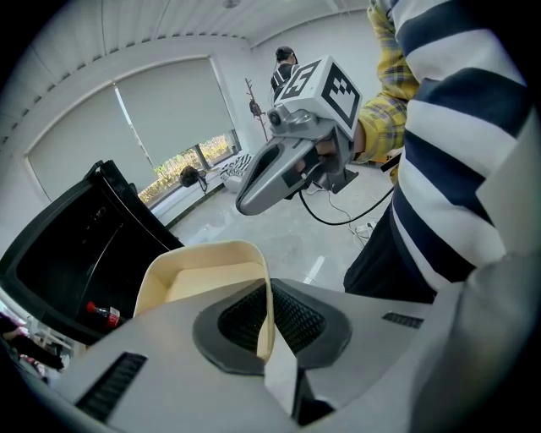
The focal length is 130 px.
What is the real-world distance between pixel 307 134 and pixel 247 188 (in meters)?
0.088

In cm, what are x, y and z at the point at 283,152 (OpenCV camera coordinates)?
(1.6, -6.9, 13.0)

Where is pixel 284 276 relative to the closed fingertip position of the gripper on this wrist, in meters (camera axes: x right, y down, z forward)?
(0.100, 0.359, 0.700)

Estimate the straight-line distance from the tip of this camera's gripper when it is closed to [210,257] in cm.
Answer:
7.7

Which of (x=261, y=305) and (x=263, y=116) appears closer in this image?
(x=261, y=305)

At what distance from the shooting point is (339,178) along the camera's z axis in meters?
0.167

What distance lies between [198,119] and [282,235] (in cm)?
226.6

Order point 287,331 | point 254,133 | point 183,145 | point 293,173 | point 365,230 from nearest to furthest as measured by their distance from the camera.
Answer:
point 287,331, point 293,173, point 365,230, point 183,145, point 254,133

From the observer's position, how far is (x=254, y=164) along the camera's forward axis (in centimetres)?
16.2

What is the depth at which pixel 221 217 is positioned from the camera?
4.972 feet

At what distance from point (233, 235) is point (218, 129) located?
201.1 centimetres

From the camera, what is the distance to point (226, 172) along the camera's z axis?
1.839m

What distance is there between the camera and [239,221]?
1.362 m

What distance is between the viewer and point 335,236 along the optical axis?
0.914 m

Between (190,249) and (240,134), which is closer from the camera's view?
(190,249)

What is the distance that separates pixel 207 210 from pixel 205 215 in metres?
0.115

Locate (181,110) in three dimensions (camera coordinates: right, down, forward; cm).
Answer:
(-135.7, -165.0, 140.5)

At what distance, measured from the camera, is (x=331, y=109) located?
9.0 cm

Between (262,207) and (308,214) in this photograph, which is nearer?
(262,207)

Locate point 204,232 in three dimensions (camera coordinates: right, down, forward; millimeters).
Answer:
(-761, 190, 1408)

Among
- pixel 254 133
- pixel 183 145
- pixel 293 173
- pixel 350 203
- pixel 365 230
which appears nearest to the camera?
pixel 293 173

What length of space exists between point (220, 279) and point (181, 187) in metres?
2.294

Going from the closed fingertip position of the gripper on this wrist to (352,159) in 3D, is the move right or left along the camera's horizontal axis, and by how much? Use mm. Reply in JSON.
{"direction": "right", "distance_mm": 91}

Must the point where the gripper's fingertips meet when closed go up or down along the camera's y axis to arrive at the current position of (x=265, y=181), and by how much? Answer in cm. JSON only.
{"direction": "up", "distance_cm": 8.9}

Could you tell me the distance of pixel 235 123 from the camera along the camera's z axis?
83.99 inches

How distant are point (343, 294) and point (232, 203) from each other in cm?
171.6

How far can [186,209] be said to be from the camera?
5.894 ft
